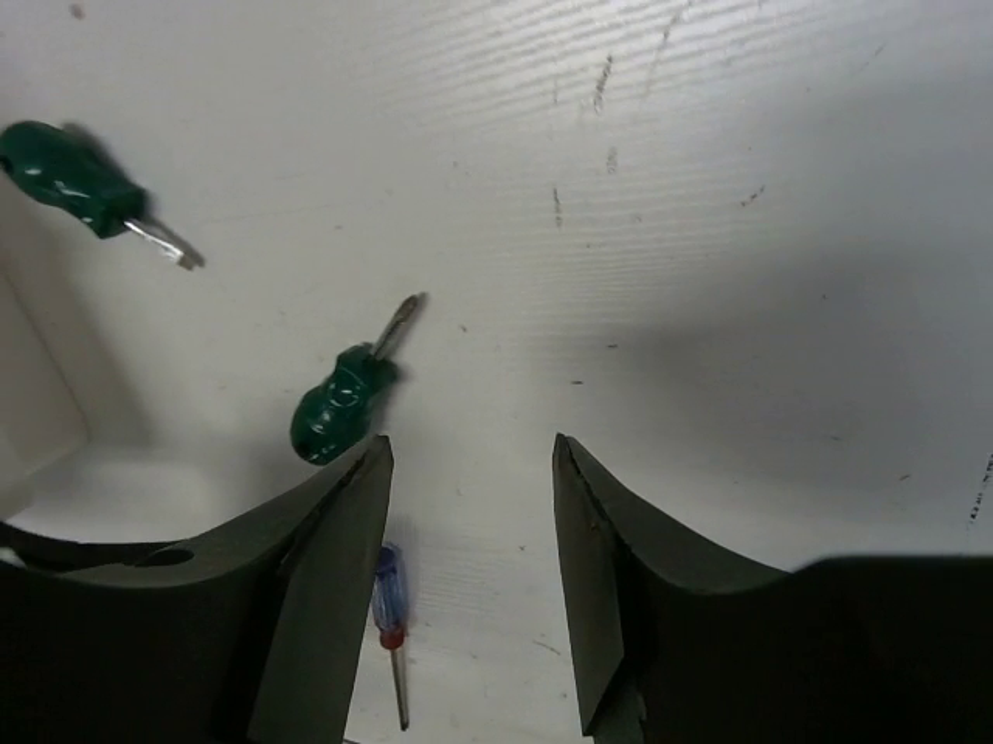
Query: Which direction in the image, down or up, should the cross-tipped green screwdriver at (339, 411) be moved toward the flat-bladed green screwdriver at (72, 172)?
Result: up
Query: Which direction, right or left, gets the cross-tipped green screwdriver at (339, 411) over to the flat-bladed green screwdriver at (72, 172)?
Result: left
Query: Is 17 centimetres forward too short, in the sense that the gripper's fingertips would stop short of the cross-tipped green screwdriver at (339, 411)?
Result: no
Query: Is 7 centimetres forward too short, in the sense that the gripper's fingertips would stop short of the flat-bladed green screwdriver at (72, 172)?
Result: yes
